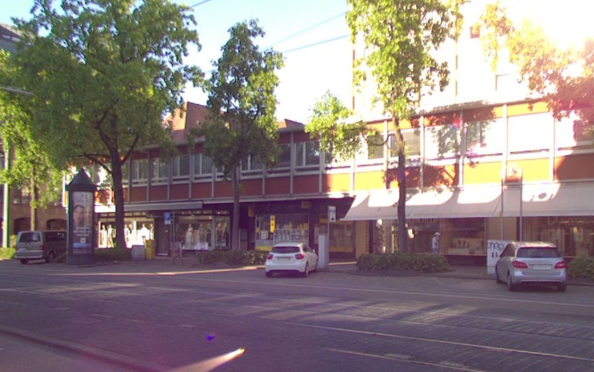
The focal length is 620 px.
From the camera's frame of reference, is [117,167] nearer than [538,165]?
No

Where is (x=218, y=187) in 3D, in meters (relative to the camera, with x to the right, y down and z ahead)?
(-5.19, 0.10, 41.81)

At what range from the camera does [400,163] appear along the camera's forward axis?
109 feet

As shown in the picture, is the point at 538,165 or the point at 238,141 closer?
the point at 538,165

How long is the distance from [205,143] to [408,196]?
486 inches

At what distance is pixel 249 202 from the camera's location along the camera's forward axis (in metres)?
42.5

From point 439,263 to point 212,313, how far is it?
57.8 ft

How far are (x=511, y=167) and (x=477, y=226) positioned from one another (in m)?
11.8

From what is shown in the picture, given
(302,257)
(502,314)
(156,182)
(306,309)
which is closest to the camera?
(502,314)

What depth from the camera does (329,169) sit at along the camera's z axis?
36.3m

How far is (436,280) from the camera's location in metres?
23.3

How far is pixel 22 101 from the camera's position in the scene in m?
39.5

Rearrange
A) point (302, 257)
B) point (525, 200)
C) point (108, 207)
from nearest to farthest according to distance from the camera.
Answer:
point (302, 257) → point (525, 200) → point (108, 207)

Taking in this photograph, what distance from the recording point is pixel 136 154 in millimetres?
47305

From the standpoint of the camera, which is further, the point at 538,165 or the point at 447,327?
the point at 538,165

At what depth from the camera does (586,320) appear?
10101 millimetres

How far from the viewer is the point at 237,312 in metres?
11.1

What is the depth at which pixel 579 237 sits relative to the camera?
2947 cm

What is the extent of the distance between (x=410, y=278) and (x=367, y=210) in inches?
368

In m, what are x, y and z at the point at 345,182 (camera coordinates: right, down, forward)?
(2.78, -0.18, 35.42)

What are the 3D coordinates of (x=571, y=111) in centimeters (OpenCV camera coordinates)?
(1233, -321, 2749)

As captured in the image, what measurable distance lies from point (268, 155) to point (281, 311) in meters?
23.2

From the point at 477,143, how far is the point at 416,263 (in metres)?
7.60
